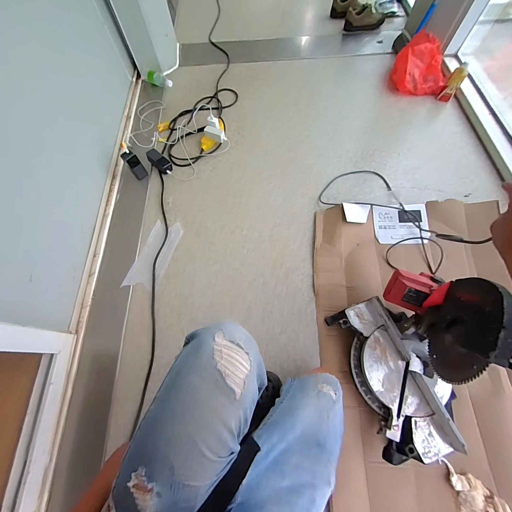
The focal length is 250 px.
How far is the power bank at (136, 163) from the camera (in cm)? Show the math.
Opposite edges: (124, 151), (145, 178)
Actual span ≈ 15.3 cm
Span in pixels = sqrt((145 - 124)^2 + (178 - 151)^2) = 34 px
Depth = focal length * actual span / span in pixels = 250 * 15.3 / 34 = 112.5 cm
